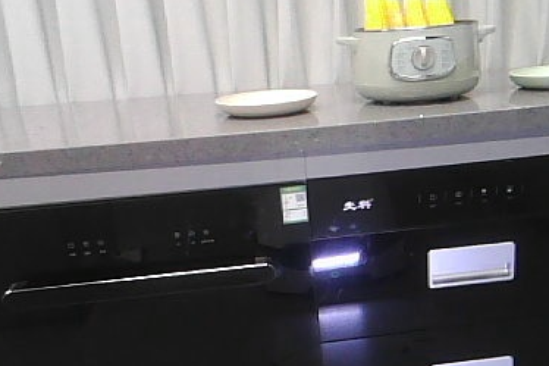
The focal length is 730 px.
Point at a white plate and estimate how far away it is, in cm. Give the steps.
Location: (282, 105)
Endpoints: (216, 103), (311, 103)
Apparent size = 311 - 216 = 95 px
Real size: about 17.9 cm
Depth = focal length * real size / apparent size = 730 * 17.9 / 95 = 137.5 cm
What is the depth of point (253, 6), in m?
1.732
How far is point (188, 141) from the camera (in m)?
1.192
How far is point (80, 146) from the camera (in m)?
1.179
